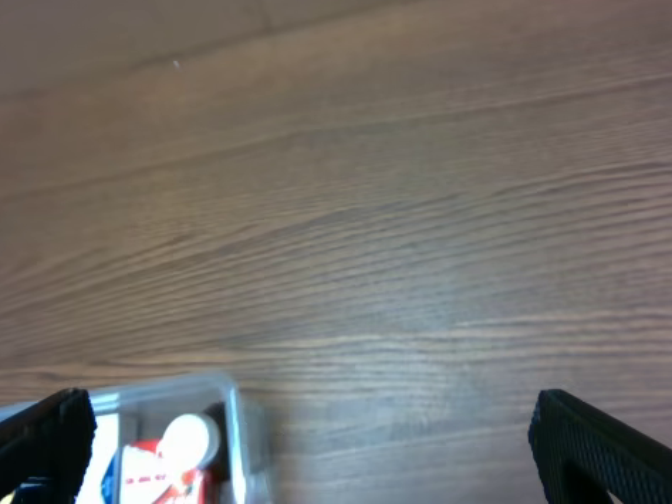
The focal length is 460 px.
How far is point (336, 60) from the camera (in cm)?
51.8
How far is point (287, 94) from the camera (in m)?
0.515
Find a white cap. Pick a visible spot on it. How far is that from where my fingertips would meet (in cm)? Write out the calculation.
Where the fingertips would meet: pixel (304, 415), depth ≈ 9.5 cm
White cap: pixel (191, 439), depth ≈ 27.6 cm
Ahead = object depth - fingertip depth = 27.6 - 9.5 = 18.1 cm
Right of the fingertips ≈ -6.9 cm
Down from the fingertips ≈ 8.1 cm
Distance = √(ahead² + right² + down²) = √(18.1² + (-6.9)² + 8.1²) = 21.0 cm
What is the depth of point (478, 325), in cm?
37.4
